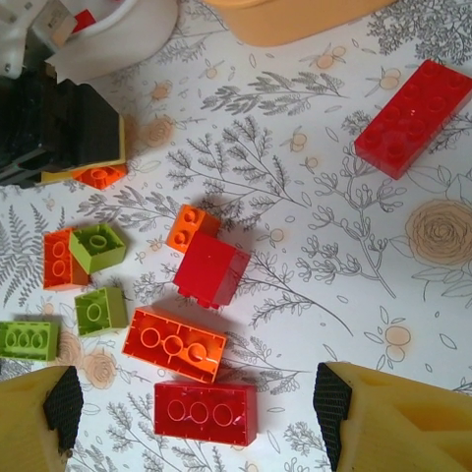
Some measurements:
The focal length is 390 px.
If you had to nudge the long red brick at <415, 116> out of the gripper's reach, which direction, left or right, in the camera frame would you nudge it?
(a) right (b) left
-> (a)
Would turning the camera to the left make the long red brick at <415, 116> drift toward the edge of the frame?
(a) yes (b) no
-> (a)
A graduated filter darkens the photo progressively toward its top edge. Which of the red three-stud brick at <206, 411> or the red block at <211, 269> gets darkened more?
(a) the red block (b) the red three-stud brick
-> (a)
